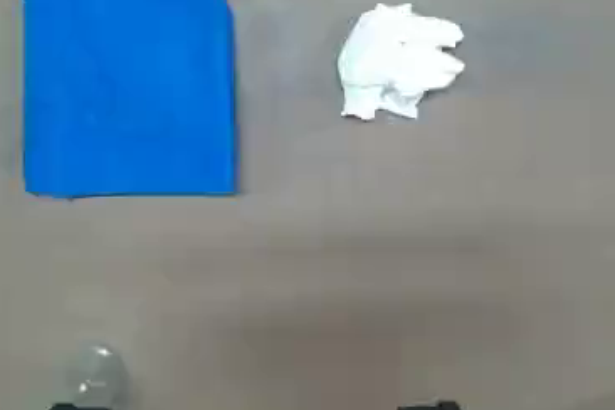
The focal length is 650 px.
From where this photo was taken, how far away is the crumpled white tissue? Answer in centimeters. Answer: 55.5
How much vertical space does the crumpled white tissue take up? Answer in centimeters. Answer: 2.4
